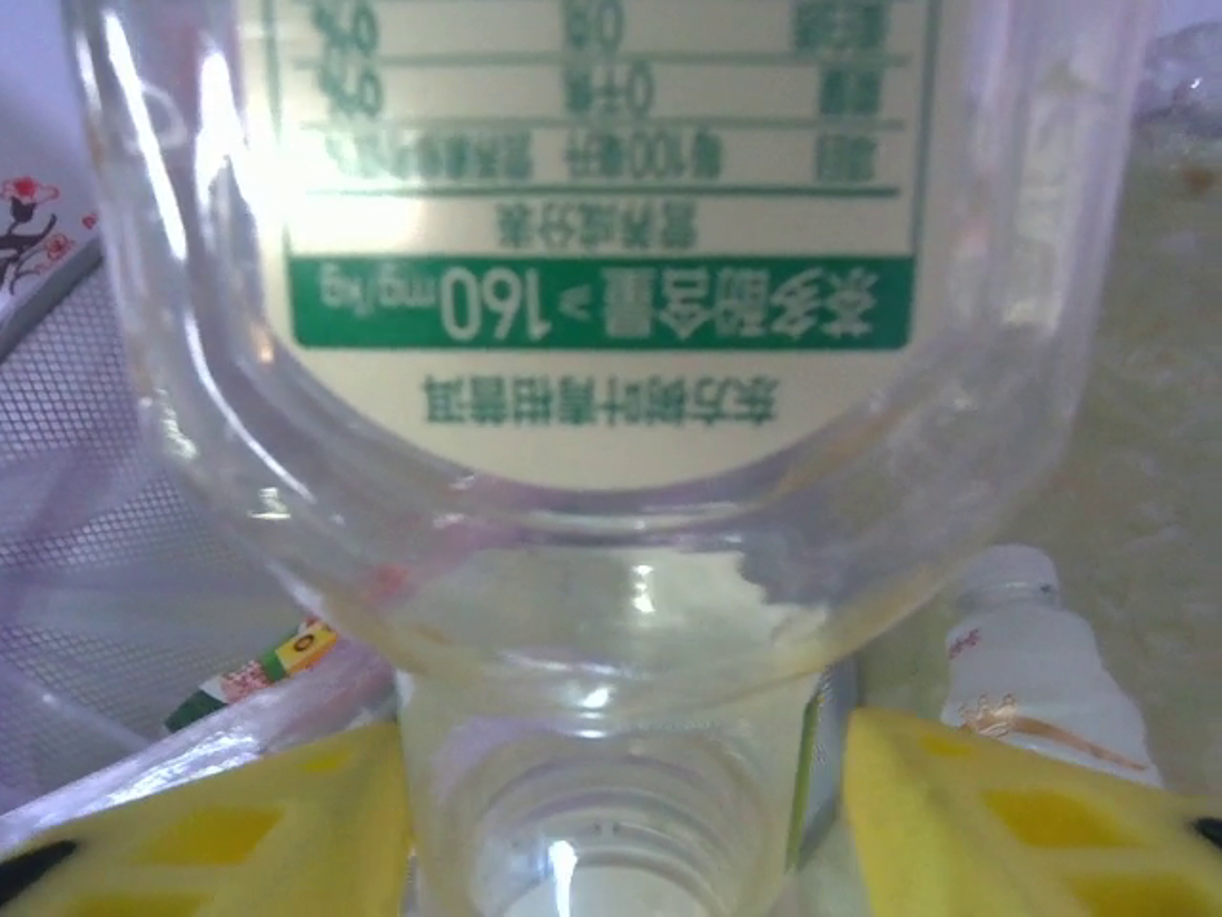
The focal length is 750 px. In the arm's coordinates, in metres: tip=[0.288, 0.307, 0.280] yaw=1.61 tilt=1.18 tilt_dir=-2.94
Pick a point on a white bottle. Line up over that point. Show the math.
White bottle: at (1033, 686)
Going straight down, the gripper lands: below the image
Error right in the image ≈ 0.073 m
Error up in the image ≈ 0.074 m
Image right, in the arm's axes = (cos(yaw), sin(yaw)) = (cos(1.61), sin(1.61)) = (-0.039, 0.999)
Image up, in the arm's axes = (-sin(yaw), cos(yaw)) = (-0.999, -0.039)
Move = error right × image right + error up × image up = 0.073 × (-0.039, 0.999) + 0.074 × (-0.999, -0.039) = (-0.077, 0.070) m
Goal = tip + move = (0.288, 0.307) + (-0.077, 0.070) = (0.211, 0.377) m
Distance to move = √((-0.077)² + 0.070²) = 0.104 m
Already lined up (within 0.02 m)? 0.104 ≥ 0.02, so no
